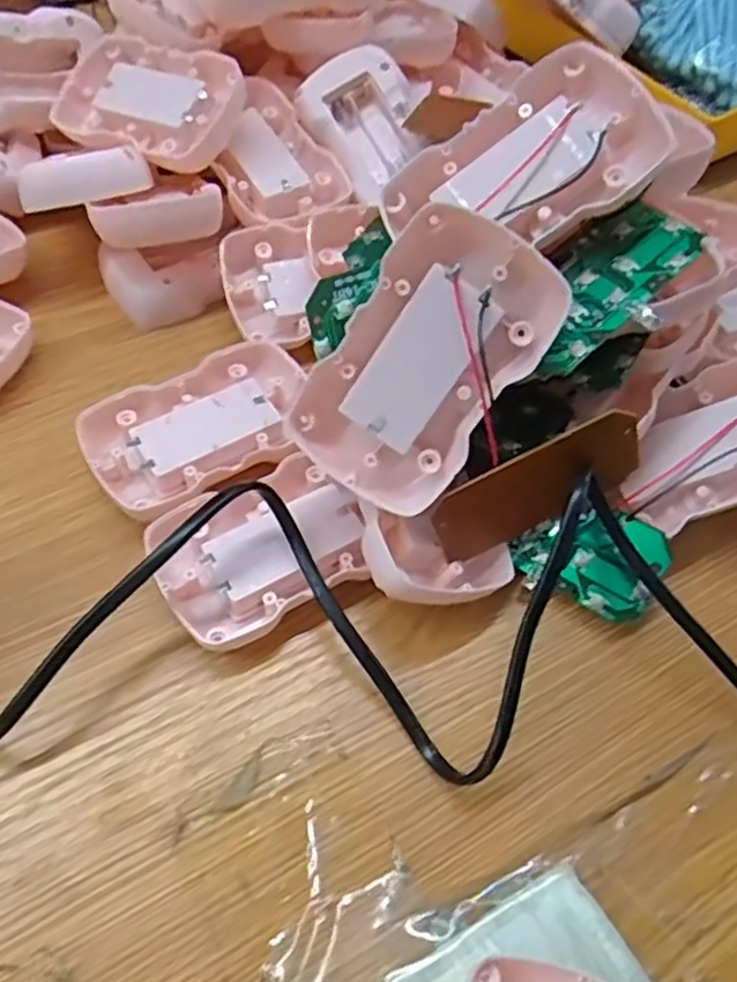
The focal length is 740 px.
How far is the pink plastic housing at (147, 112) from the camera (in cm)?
34.3
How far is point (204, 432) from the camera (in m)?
0.280
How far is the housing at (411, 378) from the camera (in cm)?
22.9
